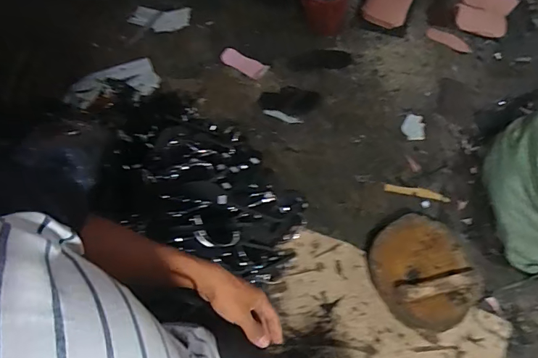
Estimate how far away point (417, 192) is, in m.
1.549
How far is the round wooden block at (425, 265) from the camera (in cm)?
134.3
